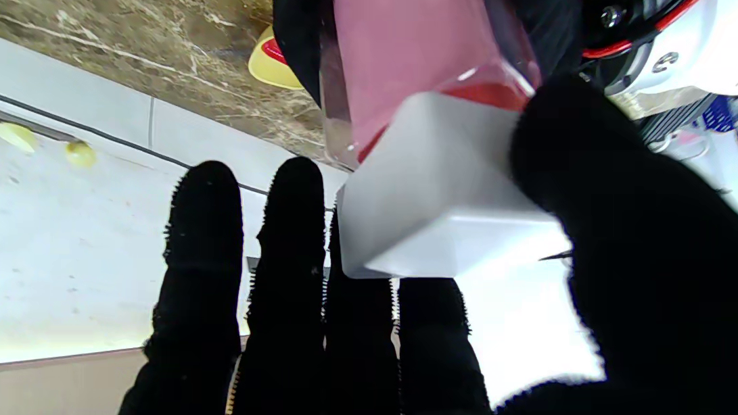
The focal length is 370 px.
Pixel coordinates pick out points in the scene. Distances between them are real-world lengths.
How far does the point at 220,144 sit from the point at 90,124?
0.795ft

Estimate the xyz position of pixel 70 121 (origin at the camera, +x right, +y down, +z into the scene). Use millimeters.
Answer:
(-436, -126, 533)

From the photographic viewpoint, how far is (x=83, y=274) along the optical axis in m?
0.489

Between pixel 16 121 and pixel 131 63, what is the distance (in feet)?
0.601

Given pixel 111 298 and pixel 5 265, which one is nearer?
pixel 5 265

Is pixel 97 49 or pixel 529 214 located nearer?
pixel 529 214

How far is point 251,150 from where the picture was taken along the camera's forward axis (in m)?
0.839

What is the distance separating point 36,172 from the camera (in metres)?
0.479

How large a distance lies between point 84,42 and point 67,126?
0.571ft

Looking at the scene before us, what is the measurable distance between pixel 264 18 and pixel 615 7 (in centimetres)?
34.0

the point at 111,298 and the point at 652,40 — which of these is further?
the point at 111,298

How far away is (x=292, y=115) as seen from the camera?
0.600 metres

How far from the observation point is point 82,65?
17.82 inches

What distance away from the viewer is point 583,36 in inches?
7.11

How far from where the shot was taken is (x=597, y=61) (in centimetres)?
19.1

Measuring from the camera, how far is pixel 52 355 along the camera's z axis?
435 mm

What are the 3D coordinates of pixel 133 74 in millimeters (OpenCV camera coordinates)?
(-306, -173, 479)
